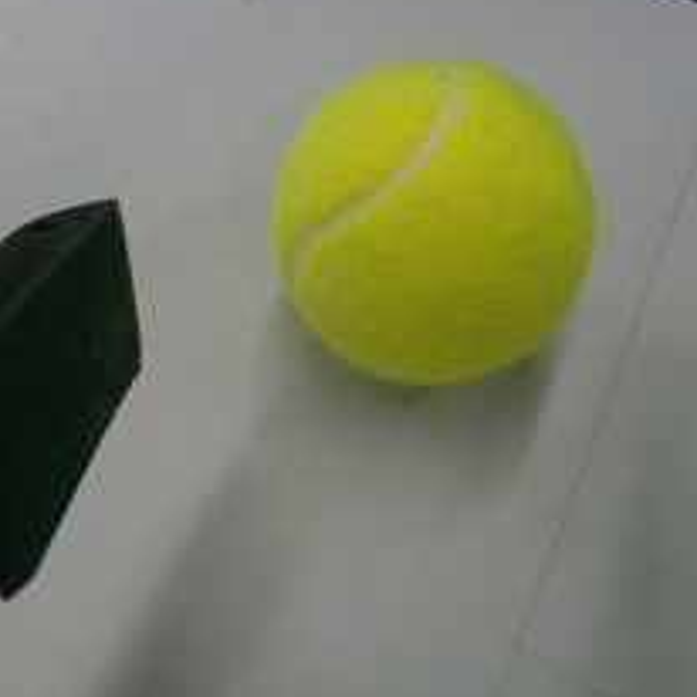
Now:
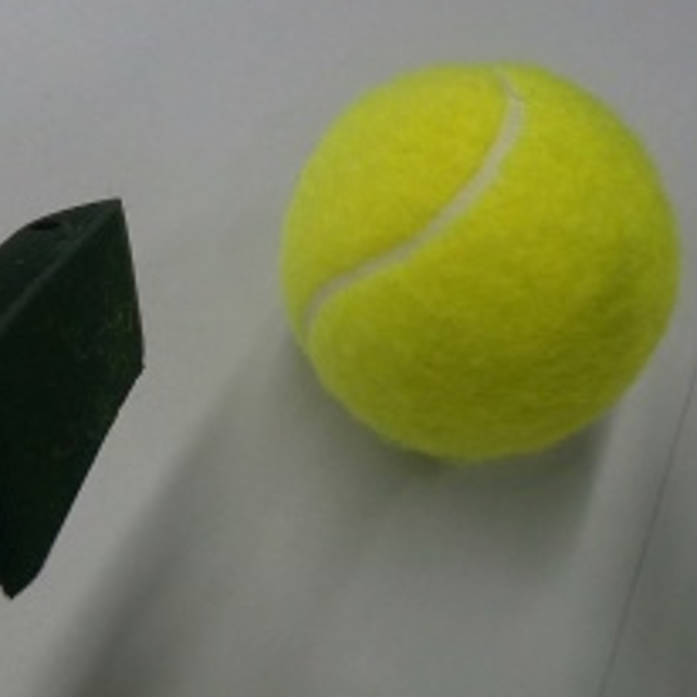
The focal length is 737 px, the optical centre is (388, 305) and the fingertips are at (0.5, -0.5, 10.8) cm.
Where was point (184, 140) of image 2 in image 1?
[190, 133]
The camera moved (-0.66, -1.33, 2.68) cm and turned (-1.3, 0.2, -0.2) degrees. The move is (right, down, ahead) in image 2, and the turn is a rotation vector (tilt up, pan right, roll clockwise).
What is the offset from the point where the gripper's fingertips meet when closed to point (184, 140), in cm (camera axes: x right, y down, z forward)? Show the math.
In image 1: (190, 133)
Lens distortion: small
With the camera's turn undone = (190, 133) rotated by (1.3, -0.2, 0.2) degrees = (187, 114)
Disparity in y = 114 − 140 = -26 px
Pixels from centre = 114 − 305 = -191 px
Depth = (focal length × move down − pixels from centre × move ahead) / disparity = (737 × (-1.33) − (-191) × 2.68) / (-26) = (-980.21 − (-511.88)) / (-26) = -468.33 / (-26) = 18.0 cm
Right of the camera = (x − centre x) × depth / focal length = (184 − 388) × 18.0 / 737 = -5.0 cm
Down from the camera = (y − centre y) × depth / focal length = (140 − 305) × 18.0 / 737 = -4.0 cm
From the fingertips = (right, down, depth) − fingertips = (-5.0, -4.0, 18.0) − (0.5, -0.5, 10.8) = (-5.5, -3.5, 7.2) cm
Between the fingers? no
